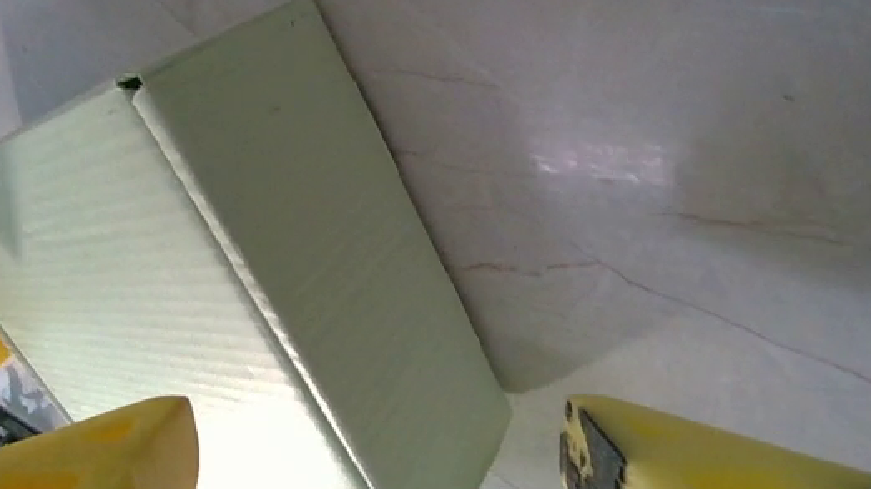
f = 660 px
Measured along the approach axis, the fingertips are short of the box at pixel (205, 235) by 0.020 meters.
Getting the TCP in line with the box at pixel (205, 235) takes 0.027 meters left and 0.020 meters up.
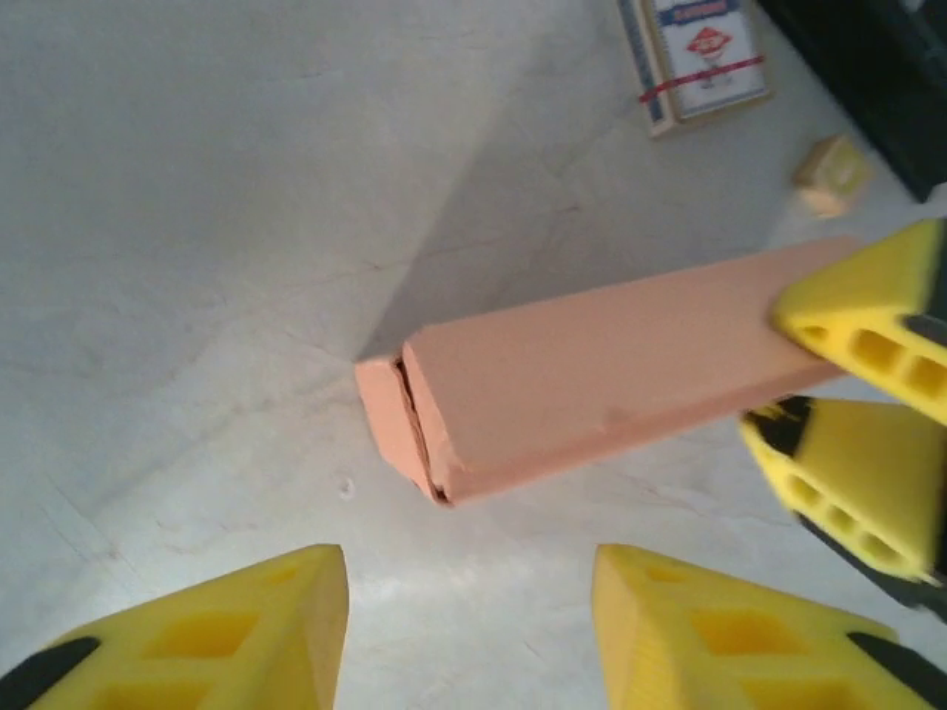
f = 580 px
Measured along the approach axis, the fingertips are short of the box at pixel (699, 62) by 0.224 meters.
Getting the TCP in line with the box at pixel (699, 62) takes 0.106 meters right and 0.078 meters up.
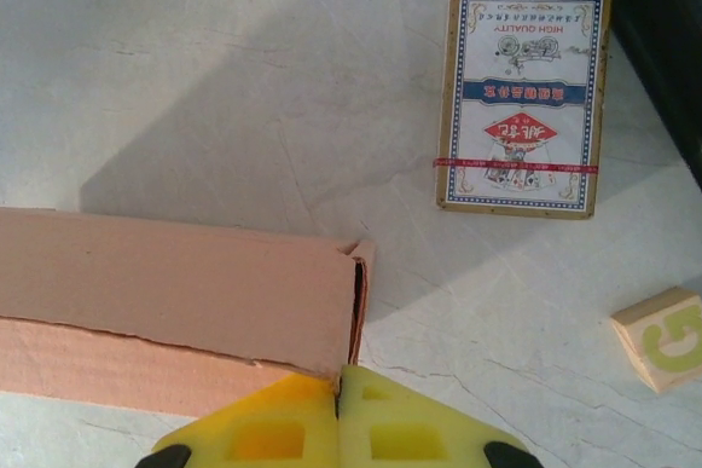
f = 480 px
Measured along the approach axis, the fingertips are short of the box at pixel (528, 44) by 0.120 meters.
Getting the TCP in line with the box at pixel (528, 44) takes 0.074 meters right and 0.051 meters up.
